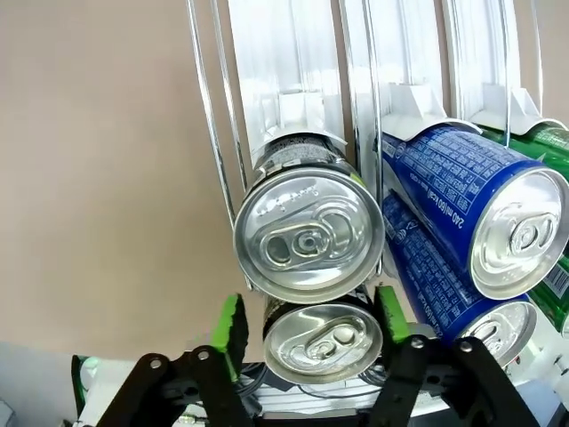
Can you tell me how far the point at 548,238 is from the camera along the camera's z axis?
0.093 metres

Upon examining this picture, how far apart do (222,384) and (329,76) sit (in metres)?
0.185

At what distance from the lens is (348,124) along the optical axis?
0.209m

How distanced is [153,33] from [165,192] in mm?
119

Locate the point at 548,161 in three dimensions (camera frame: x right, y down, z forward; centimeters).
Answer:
(13.5, -3.5, 12.7)

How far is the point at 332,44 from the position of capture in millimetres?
183

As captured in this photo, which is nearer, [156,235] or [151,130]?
[151,130]

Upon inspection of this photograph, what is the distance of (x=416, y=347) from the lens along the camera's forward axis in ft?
0.334

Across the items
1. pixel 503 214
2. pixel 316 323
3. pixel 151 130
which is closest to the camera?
pixel 503 214

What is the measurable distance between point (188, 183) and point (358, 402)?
1.885 ft

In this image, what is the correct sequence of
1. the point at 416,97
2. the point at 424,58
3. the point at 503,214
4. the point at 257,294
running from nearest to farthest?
the point at 503,214
the point at 416,97
the point at 424,58
the point at 257,294

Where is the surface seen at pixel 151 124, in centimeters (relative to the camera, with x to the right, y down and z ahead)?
(-10.0, -7.4, 20.8)

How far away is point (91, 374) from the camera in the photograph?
0.518 metres

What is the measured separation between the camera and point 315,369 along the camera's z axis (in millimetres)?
139

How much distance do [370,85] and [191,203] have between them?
155 mm

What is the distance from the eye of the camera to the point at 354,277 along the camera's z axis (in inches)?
4.48

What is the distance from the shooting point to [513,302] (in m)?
0.105

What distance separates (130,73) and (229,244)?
0.152 m

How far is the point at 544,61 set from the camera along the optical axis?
0.595ft

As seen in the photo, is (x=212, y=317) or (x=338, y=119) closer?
(x=338, y=119)

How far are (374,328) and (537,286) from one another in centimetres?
10.6

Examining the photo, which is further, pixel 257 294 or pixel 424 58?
pixel 257 294

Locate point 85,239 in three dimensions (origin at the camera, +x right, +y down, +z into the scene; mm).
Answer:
(-183, 10, 248)
